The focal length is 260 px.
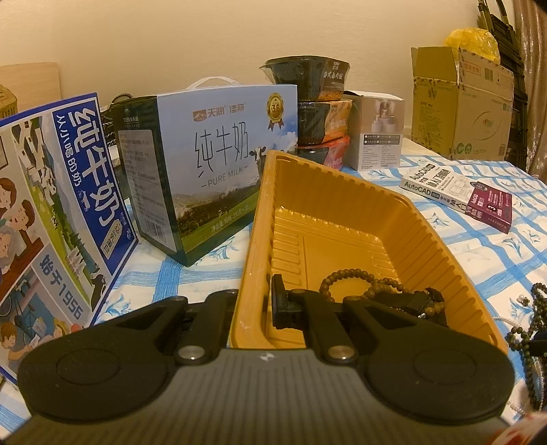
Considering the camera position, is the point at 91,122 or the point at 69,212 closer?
the point at 69,212

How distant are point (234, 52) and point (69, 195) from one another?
3.264ft

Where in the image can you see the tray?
(252, 240)

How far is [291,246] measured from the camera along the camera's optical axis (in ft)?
0.87

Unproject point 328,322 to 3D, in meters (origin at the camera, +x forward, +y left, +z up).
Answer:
(0.076, -0.020, -0.035)

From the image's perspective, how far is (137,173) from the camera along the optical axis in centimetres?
28.3

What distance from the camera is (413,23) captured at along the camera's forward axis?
0.85 m

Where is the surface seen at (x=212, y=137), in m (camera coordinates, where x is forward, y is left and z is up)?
(0.279, 0.061, 0.091)

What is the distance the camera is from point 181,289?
0.27 meters

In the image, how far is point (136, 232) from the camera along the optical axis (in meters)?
0.37

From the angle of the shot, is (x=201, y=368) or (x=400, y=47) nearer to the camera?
(x=201, y=368)

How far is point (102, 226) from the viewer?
0.26 m

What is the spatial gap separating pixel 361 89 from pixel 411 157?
21.29 inches

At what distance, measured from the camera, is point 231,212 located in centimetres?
34.2

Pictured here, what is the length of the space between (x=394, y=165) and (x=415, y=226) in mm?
372

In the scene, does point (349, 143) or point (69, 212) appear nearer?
point (69, 212)

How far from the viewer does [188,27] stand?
0.84 meters

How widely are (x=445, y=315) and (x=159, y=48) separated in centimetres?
124.4
